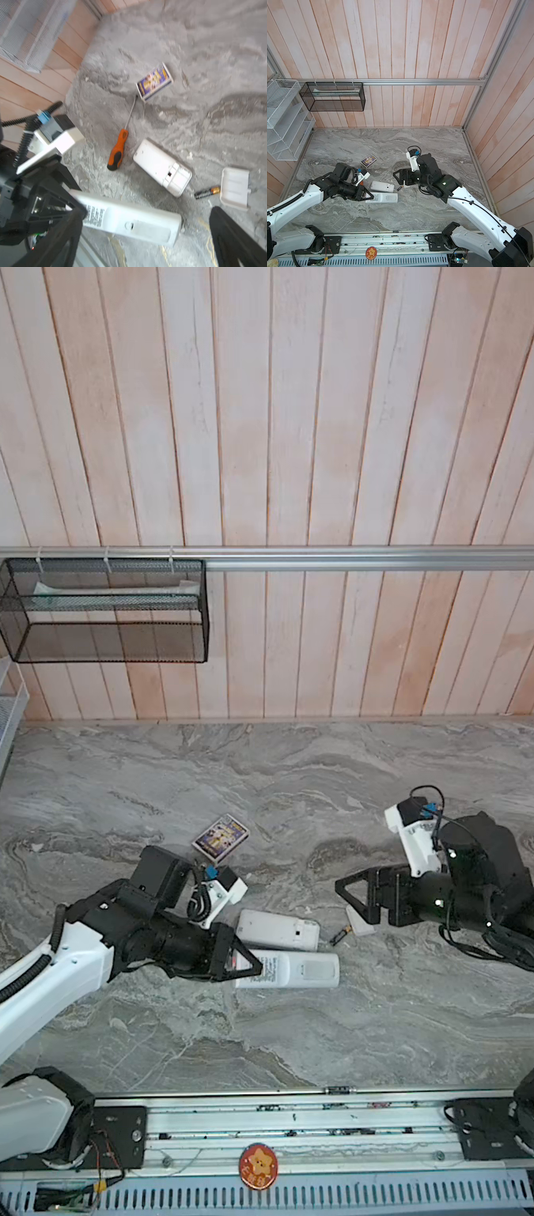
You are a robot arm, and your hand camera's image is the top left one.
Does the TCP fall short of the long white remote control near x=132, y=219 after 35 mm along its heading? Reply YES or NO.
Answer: YES
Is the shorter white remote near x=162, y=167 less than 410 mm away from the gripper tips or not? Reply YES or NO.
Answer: YES
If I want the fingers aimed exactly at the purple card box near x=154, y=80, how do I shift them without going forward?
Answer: right 30 mm; up 25 mm
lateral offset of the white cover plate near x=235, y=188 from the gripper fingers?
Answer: right 150 mm
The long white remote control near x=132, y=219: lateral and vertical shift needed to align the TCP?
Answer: left 15 mm; down 119 mm
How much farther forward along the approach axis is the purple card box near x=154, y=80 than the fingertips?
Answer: 329 mm
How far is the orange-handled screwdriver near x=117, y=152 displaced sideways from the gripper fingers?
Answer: left 60 mm
